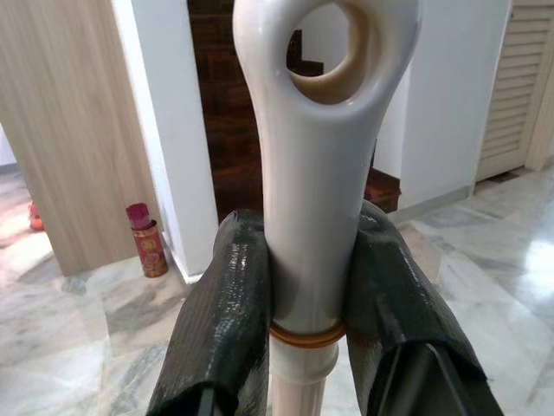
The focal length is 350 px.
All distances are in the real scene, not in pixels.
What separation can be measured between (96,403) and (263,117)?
1170 mm

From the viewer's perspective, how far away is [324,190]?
0.065 metres

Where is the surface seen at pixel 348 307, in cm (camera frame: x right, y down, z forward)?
(1.6, 2.3, 8.1)

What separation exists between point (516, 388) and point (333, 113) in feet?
3.853

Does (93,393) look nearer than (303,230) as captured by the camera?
No

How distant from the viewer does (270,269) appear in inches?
3.09

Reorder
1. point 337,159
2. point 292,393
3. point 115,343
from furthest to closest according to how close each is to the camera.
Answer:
point 115,343 → point 292,393 → point 337,159

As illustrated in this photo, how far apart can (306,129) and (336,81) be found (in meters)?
0.015

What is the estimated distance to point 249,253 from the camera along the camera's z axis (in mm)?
72

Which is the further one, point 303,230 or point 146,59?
point 146,59

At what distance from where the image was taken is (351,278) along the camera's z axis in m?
0.078

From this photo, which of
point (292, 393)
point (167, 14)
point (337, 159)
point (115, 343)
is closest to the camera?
point (337, 159)

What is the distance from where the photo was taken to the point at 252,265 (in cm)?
6.9

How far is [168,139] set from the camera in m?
1.032

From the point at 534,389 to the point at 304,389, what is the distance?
1.130 m

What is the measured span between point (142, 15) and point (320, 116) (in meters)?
1.032

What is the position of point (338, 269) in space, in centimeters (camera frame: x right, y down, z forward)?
(1.3, 1.4, 7.6)

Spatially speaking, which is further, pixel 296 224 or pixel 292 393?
pixel 292 393

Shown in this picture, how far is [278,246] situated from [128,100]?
1431 millimetres

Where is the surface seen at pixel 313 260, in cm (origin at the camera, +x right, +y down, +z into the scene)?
(0.7, 1.1, 7.3)

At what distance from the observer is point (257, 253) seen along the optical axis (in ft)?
0.240

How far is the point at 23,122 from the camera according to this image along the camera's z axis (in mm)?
1215

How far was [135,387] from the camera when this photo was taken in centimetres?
99.6
